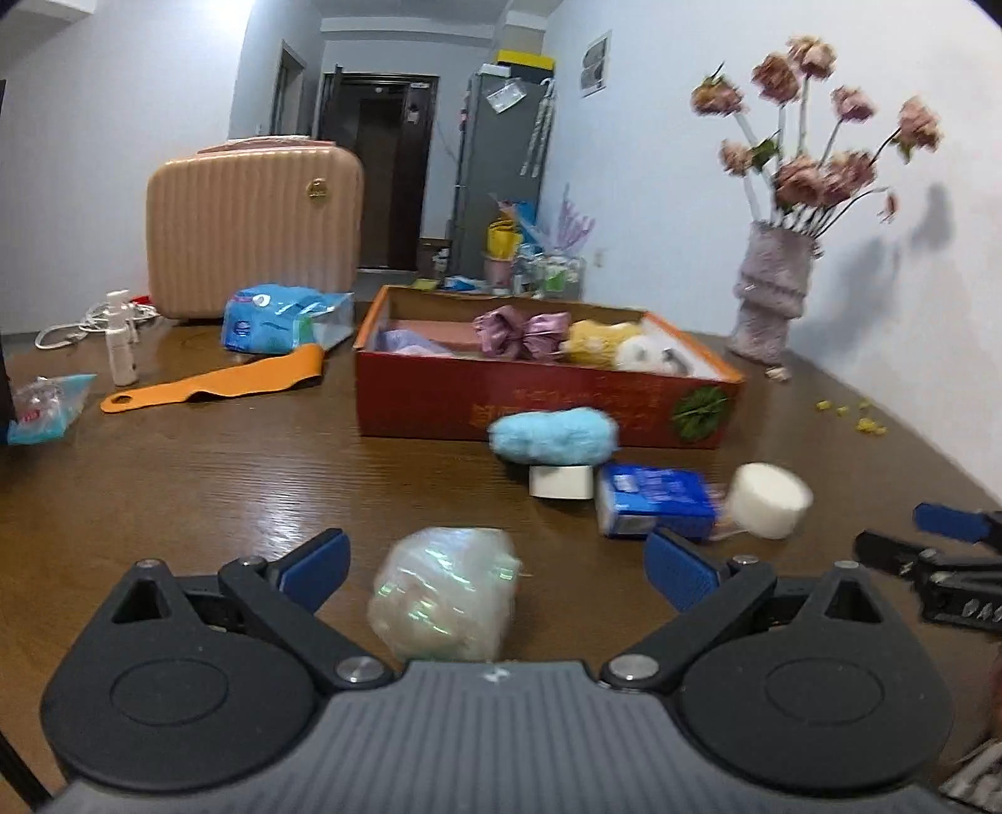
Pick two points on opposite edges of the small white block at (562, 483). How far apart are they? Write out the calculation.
Real size ≈ 4.1 cm
Edges: (530, 483), (593, 483)
Apparent size = 593 - 530 = 63 px
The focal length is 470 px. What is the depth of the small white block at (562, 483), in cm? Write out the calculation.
Depth = focal length × real size / apparent size = 470 × 4.1 / 63 = 30.6 cm
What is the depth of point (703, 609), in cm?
7.2
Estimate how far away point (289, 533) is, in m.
0.24
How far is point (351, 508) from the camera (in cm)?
27.3
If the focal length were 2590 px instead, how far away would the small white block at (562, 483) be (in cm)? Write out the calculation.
Depth = focal length × real size / apparent size = 2590 × 4.1 / 63 = 168.6 cm
